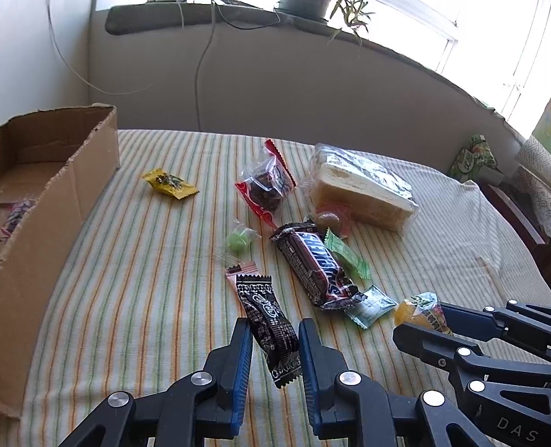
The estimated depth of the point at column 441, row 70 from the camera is 1313 millimetres.
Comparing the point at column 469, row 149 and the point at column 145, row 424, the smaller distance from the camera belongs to the point at column 145, row 424.
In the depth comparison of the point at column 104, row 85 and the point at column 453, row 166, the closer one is the point at column 104, row 85.
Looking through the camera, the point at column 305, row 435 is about 109 millimetres away.
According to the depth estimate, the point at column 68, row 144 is 225 millimetres from the camera.
